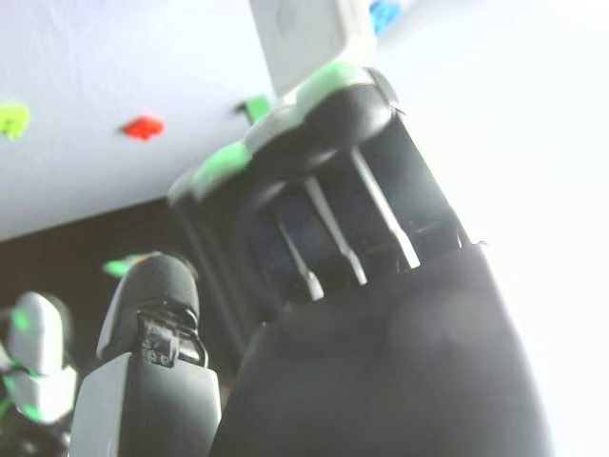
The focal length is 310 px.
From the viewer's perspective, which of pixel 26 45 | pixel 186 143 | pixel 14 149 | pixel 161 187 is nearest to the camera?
pixel 26 45

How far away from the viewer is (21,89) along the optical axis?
0.717 feet

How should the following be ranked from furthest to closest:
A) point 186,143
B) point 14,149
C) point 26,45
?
point 186,143 → point 14,149 → point 26,45

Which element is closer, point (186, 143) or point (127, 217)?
point (186, 143)

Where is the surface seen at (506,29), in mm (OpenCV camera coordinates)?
(242, -272, 399)

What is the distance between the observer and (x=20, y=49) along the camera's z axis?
0.611 feet

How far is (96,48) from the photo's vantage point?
21.4cm

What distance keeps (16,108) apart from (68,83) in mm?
46

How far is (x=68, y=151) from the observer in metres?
0.34

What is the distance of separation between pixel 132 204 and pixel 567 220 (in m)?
0.82

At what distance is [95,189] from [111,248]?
0.19 m

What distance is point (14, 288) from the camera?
528 mm

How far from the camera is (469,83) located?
0.46 m

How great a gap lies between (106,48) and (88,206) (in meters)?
0.43

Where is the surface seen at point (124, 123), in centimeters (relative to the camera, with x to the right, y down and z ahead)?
(-21.5, -12.4, 33.3)

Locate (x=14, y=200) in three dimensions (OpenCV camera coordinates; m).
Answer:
(-0.402, -0.048, 0.394)

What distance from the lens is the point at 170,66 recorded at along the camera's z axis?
0.27 meters

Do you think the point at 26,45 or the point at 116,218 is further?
the point at 116,218

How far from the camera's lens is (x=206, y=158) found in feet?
1.90

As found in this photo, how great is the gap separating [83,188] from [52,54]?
12.48 inches

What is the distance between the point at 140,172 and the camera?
502mm

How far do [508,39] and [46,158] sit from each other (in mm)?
582
